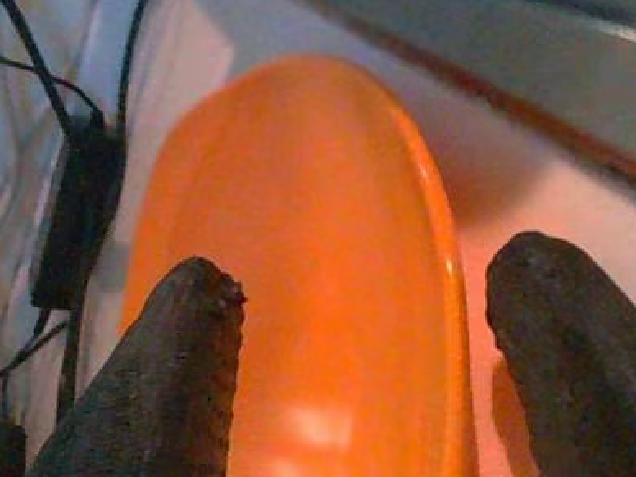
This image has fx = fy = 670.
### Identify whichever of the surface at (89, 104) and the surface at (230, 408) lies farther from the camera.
surface at (89, 104)

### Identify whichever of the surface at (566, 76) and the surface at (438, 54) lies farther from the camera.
surface at (438, 54)

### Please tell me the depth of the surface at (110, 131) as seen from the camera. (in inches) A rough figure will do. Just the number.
18

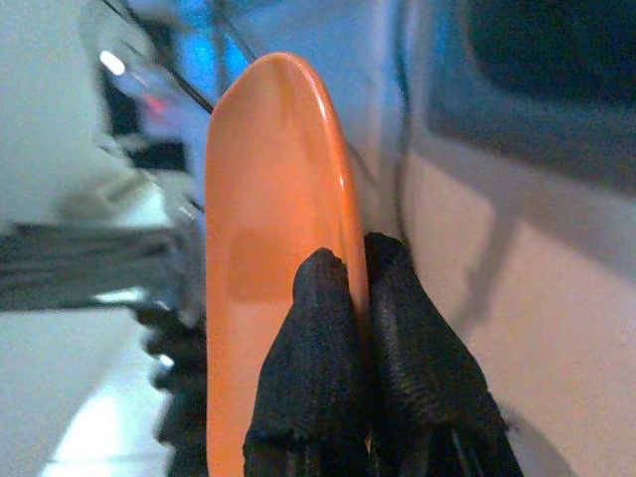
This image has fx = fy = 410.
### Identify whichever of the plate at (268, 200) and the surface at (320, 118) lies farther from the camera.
plate at (268, 200)

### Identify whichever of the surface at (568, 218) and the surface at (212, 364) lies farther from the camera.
surface at (212, 364)

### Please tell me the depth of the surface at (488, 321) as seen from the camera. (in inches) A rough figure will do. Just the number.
11

